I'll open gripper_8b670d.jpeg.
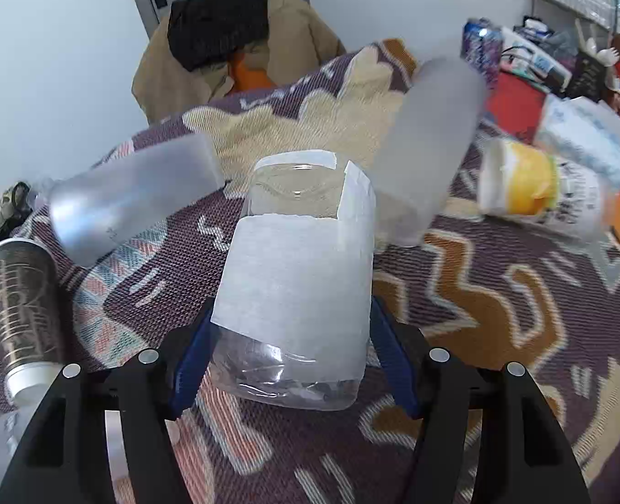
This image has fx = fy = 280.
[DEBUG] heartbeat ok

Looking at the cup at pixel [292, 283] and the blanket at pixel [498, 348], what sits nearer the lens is the cup.
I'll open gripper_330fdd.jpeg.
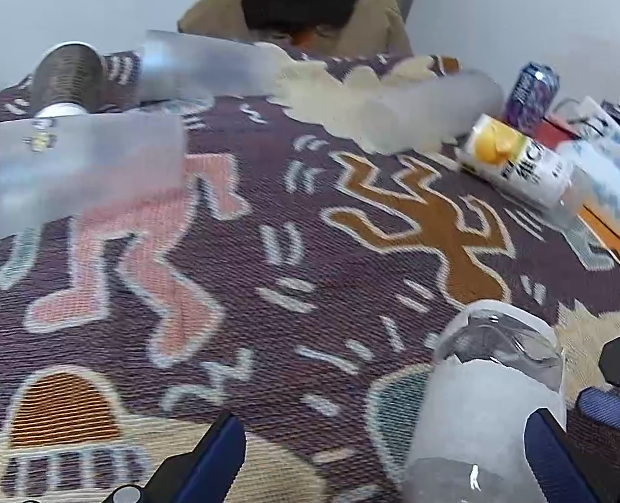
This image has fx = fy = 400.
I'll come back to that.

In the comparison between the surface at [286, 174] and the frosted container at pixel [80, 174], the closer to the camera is the frosted container at pixel [80, 174].
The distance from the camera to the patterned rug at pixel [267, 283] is 23.5cm.
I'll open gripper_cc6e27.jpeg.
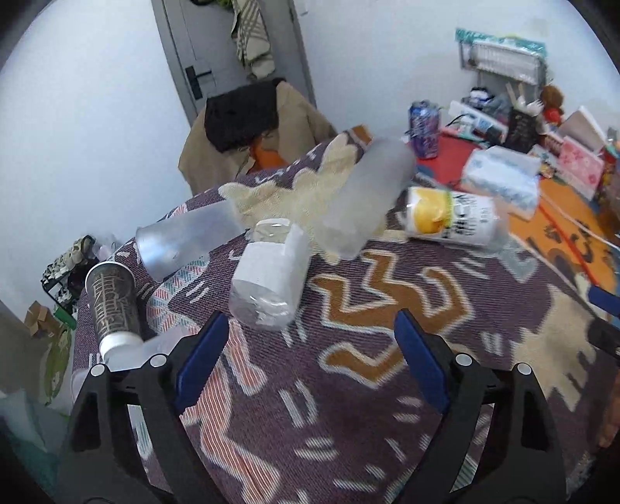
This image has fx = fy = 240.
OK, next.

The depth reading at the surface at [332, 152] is 40.9cm.
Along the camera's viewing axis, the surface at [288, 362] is 20.4cm out.
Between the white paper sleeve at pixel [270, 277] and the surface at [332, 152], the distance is 29.6cm.
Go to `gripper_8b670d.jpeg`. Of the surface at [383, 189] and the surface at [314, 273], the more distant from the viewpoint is the surface at [383, 189].
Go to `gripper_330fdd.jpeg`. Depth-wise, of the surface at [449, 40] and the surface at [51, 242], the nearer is the surface at [51, 242].
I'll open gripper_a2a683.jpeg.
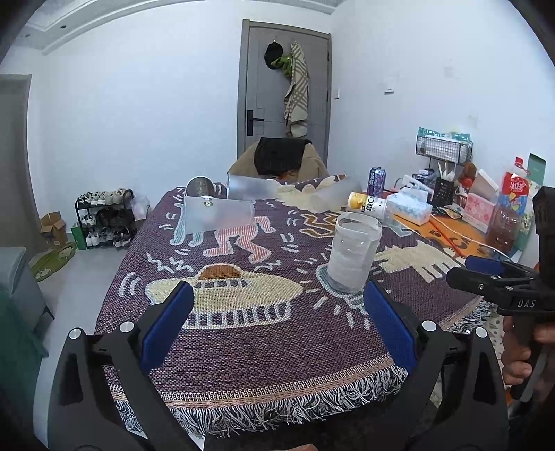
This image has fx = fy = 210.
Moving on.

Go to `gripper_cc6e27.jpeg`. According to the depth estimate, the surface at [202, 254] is 32.7cm from the camera.
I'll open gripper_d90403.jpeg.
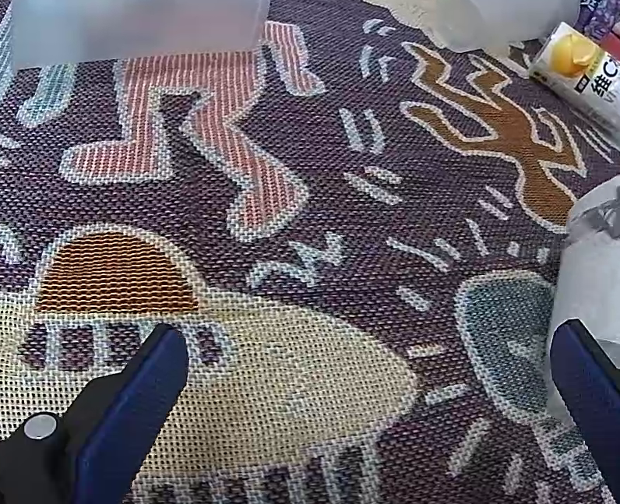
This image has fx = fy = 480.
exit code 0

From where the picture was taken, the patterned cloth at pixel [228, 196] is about 22.5cm away.
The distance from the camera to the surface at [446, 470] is 17.7cm.
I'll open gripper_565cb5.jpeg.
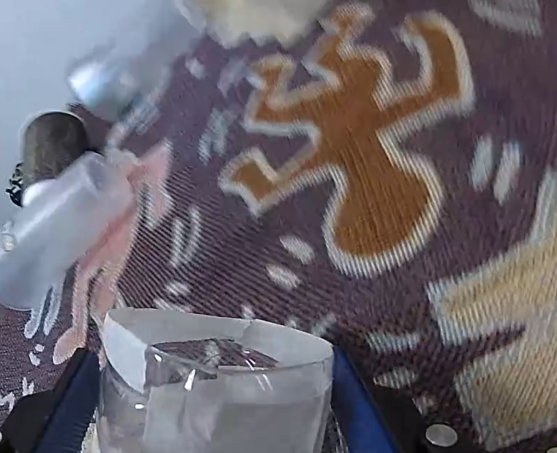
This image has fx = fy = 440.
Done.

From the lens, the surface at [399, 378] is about 14.8cm away.
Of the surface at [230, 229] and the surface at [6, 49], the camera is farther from the surface at [6, 49].
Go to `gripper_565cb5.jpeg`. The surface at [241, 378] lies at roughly 9.5cm from the camera.
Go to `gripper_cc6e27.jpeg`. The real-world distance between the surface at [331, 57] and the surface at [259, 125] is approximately 85.8cm.
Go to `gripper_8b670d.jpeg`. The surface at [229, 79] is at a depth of 63.4cm.
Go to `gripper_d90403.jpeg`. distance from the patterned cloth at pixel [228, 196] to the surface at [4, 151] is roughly 12.1cm
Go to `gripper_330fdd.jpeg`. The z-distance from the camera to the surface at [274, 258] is 25.1cm.
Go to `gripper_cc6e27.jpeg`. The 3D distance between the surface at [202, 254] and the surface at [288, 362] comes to 20.9cm.
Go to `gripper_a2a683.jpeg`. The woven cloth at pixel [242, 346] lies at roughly 20.8cm from the camera.
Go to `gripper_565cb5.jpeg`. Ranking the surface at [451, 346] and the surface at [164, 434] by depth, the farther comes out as the surface at [451, 346].
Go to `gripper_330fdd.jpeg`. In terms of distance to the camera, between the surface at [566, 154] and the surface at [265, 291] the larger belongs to the surface at [566, 154].
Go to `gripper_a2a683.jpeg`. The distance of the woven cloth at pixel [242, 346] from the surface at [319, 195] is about 43.7cm.
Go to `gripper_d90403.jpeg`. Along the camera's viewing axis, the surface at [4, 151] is 20.4cm out.
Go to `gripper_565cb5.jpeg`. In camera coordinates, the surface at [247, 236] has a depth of 23.7cm.
